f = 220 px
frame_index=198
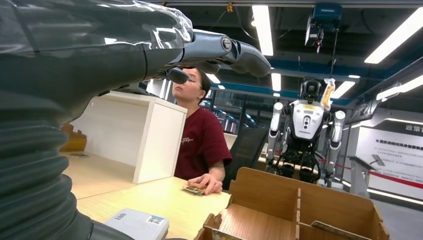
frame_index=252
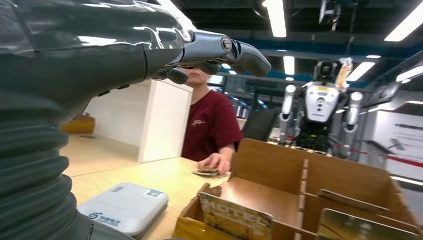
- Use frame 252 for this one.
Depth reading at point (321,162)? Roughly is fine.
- Depth: 28 centimetres.
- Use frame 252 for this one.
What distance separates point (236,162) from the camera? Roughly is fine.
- About 32 centimetres.
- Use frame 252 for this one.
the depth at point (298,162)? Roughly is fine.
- Looks like 29 centimetres.
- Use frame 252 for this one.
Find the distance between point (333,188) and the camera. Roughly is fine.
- 27 centimetres from the camera.
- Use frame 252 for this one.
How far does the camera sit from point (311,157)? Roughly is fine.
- Around 28 centimetres.
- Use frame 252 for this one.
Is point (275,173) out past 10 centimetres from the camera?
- Yes.
